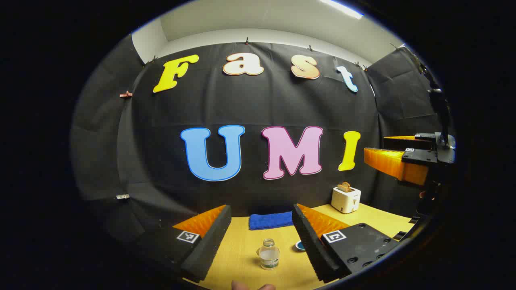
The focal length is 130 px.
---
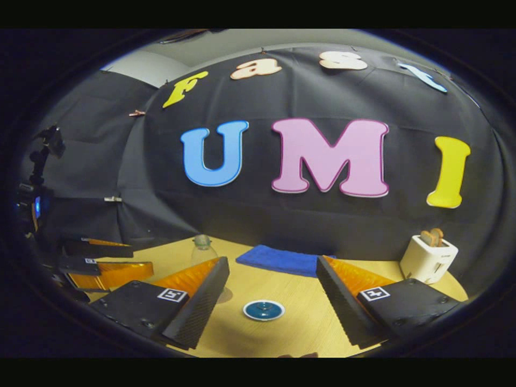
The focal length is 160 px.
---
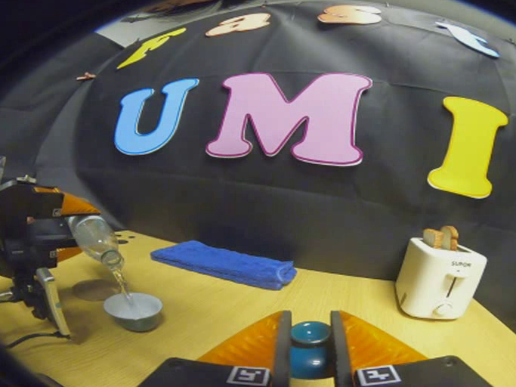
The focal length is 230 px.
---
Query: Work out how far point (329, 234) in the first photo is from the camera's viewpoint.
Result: about 63 mm
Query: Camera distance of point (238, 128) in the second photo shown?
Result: about 531 mm
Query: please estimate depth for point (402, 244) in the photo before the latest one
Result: about 365 mm
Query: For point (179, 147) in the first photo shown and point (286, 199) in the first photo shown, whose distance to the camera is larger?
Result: point (286, 199) in the first photo shown
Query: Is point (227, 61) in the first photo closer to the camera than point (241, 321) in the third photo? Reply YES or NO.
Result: NO
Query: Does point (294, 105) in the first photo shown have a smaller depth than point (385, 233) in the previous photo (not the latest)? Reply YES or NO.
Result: NO
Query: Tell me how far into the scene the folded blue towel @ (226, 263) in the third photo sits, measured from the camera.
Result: about 498 mm
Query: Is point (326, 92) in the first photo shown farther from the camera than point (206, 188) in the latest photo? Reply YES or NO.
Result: YES
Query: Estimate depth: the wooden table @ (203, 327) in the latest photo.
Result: about 258 mm
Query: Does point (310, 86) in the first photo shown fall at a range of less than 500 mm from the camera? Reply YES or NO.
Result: NO
